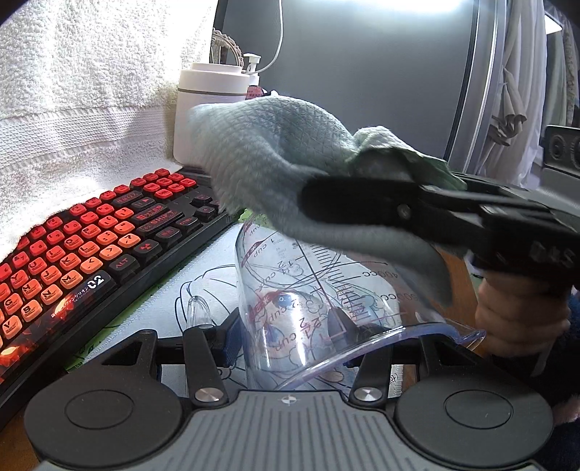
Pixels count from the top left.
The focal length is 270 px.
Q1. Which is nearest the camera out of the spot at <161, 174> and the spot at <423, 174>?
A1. Closer: the spot at <423, 174>

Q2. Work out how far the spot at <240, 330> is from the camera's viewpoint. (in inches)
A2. Somewhere near 5 inches.

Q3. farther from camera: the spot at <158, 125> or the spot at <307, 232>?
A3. Probably the spot at <158, 125>.

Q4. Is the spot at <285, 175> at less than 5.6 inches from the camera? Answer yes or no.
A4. Yes

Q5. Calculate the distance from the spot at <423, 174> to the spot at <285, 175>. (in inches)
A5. Straight line: 2 inches.

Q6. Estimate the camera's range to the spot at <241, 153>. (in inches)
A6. That's 4 inches.

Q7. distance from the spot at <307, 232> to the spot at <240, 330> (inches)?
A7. roughly 2 inches

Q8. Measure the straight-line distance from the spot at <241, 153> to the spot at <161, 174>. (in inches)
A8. About 9 inches, straight-line.

